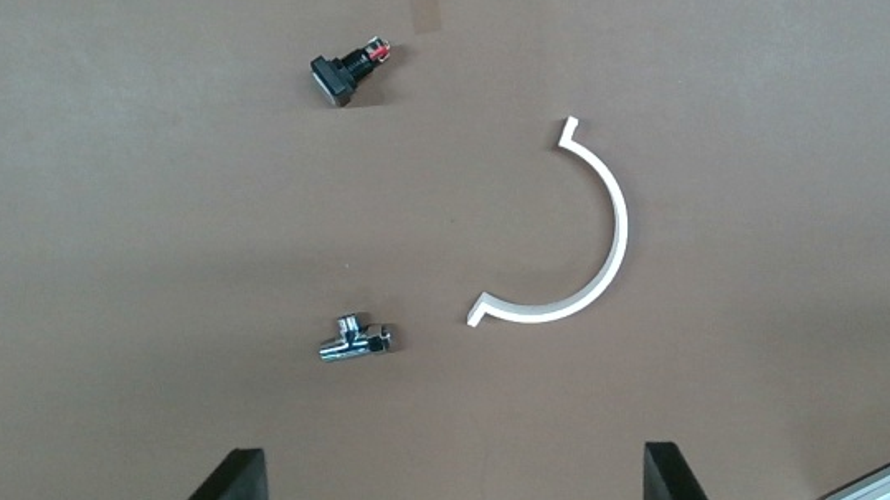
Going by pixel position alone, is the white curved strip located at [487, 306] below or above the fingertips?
above

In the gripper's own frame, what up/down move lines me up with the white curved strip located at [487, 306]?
down: 1.8 inches

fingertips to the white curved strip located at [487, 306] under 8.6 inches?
no

